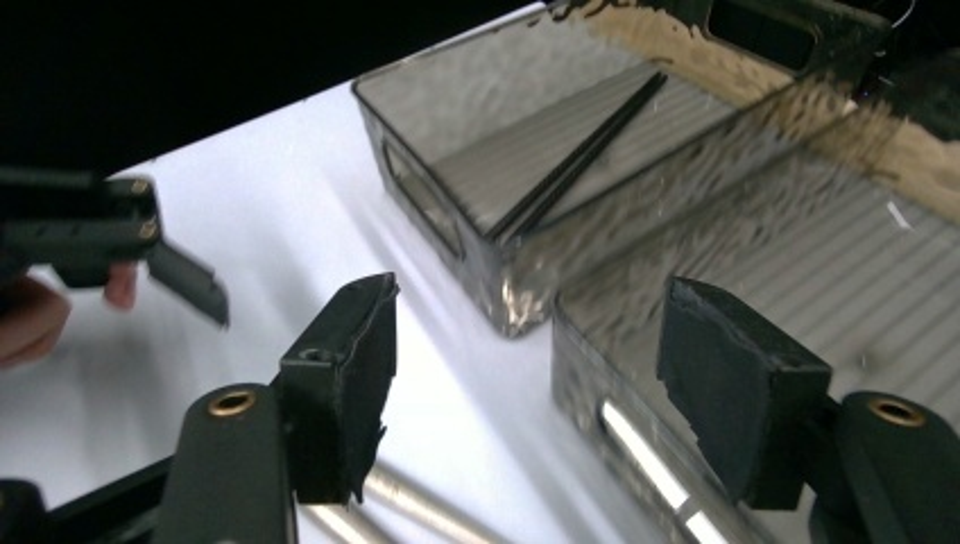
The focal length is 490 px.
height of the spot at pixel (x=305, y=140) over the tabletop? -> 0.0 centimeters
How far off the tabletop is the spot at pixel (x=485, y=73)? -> 4.6 centimeters
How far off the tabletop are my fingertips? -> 12.8 centimeters
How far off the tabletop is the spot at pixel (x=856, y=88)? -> 4.0 centimeters
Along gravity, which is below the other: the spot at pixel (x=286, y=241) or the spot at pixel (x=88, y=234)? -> the spot at pixel (x=286, y=241)
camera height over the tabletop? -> 22.2 centimeters
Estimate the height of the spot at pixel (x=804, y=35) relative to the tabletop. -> 5.3 centimeters
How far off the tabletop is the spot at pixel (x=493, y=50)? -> 5.9 centimeters
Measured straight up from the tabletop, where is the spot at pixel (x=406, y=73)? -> 6.9 centimeters
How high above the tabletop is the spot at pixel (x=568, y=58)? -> 3.1 centimeters
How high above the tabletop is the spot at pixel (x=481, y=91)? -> 3.5 centimeters
